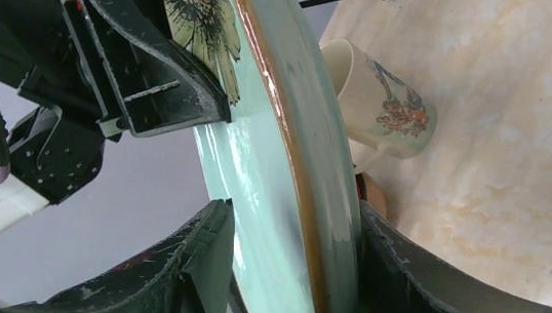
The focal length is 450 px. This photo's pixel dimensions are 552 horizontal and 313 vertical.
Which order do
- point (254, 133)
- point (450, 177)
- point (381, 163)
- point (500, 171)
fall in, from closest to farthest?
point (254, 133), point (500, 171), point (450, 177), point (381, 163)

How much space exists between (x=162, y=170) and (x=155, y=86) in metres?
0.58

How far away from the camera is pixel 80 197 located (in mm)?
769

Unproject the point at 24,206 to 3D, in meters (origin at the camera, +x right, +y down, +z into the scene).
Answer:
(-0.202, 0.040, 0.367)

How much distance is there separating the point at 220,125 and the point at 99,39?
8.9cm

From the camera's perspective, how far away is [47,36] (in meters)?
0.31

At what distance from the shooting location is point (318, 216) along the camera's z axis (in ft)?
0.31

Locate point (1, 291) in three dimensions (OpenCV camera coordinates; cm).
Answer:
(-46.0, 22.7, 76.9)

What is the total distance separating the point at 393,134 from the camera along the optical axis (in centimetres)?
45.8

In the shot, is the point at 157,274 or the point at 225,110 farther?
the point at 225,110

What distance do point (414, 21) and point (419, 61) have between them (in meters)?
0.07

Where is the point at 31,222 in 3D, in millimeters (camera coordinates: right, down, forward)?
(-403, 108, 752)

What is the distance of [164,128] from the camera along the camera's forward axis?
250 millimetres

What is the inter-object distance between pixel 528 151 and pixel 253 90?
318 mm

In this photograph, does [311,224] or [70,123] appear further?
[70,123]

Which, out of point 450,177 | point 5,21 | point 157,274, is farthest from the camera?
point 450,177

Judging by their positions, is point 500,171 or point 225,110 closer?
point 225,110

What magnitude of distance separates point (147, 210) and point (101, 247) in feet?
0.34

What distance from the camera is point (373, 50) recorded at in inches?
24.97

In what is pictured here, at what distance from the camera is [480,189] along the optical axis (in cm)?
41.1

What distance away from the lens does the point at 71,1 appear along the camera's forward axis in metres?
0.26

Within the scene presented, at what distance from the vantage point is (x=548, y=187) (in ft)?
1.17

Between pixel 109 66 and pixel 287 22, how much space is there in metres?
0.18
